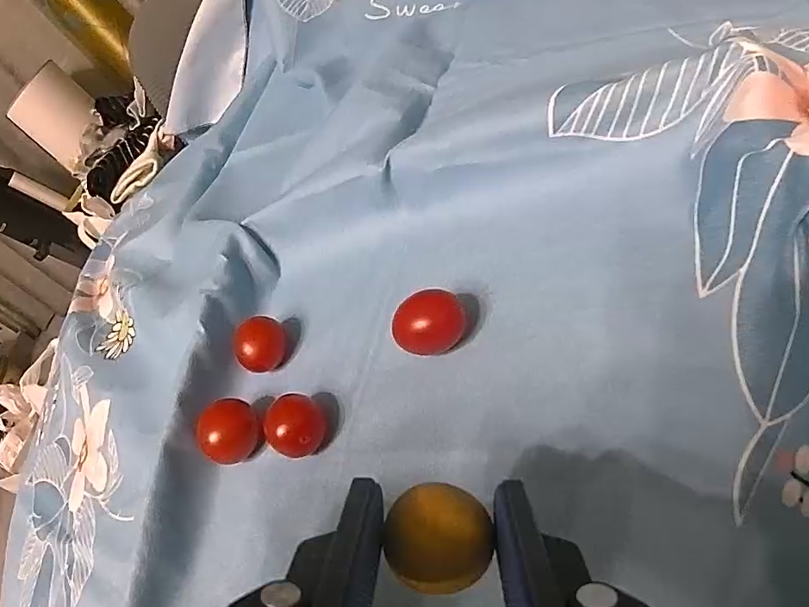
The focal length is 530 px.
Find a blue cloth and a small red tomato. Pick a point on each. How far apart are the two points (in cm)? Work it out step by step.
Blue cloth: at (657, 131), depth ≈ 19.3 cm
Small red tomato: at (294, 423), depth ≈ 21.1 cm
Difference across the image ≈ 19.4 cm
Depth difference = 21.1 - 19.3 = 1.8 cm
Distance = √(difference across the image² + depth difference²) = √(19.4² + 1.8²) = 19.5 cm
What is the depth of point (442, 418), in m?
0.199
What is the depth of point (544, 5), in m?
0.319
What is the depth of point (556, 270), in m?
0.205
